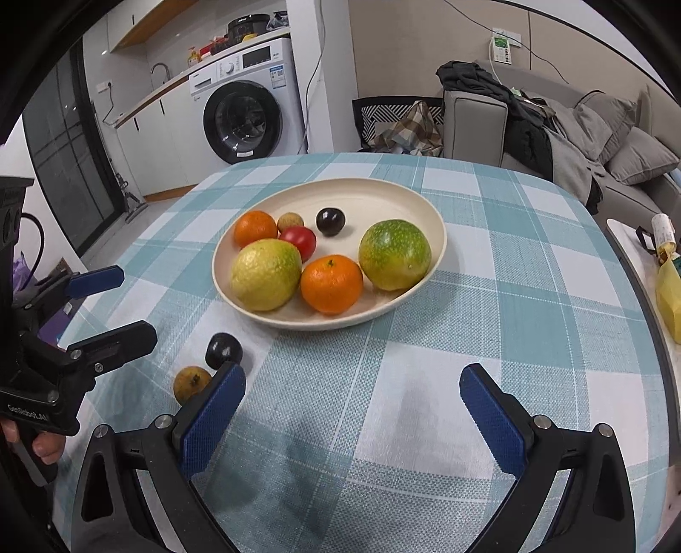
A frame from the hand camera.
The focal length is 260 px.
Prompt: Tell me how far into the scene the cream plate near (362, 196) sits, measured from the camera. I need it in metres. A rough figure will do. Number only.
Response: 0.27

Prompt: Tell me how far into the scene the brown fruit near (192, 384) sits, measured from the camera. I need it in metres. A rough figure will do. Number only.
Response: 0.13

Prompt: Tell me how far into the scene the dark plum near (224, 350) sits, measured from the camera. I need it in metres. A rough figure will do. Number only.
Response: 0.15

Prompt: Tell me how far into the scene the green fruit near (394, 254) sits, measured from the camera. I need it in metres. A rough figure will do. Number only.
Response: 0.15

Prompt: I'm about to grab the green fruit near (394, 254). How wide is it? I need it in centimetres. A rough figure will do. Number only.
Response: 5

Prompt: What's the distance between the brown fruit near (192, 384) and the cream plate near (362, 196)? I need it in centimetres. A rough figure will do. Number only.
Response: 24

